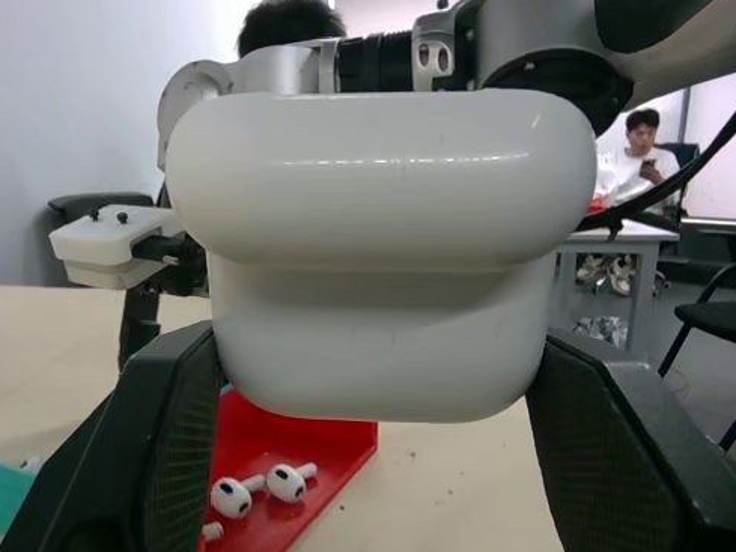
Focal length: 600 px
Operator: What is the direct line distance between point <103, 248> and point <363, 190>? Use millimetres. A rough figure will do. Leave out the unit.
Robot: 210
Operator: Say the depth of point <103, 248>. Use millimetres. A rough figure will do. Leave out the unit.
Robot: 249
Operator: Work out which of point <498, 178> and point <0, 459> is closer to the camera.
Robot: point <498, 178>
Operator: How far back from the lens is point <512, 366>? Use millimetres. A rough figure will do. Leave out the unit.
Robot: 86
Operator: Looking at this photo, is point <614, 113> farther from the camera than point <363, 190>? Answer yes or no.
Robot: Yes
